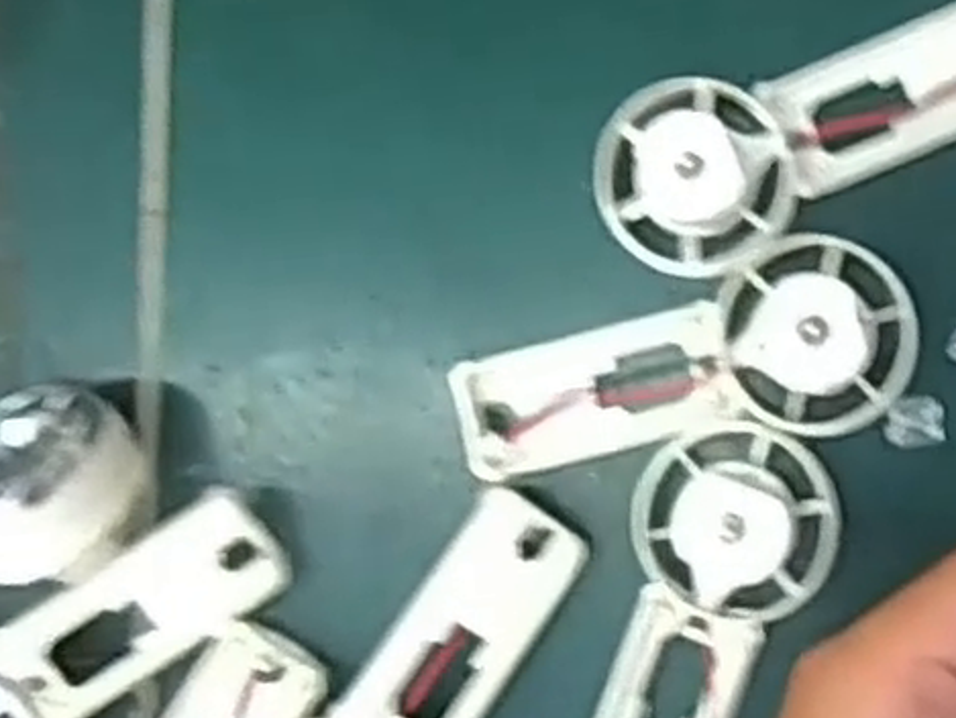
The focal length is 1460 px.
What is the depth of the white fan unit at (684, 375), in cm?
29.5
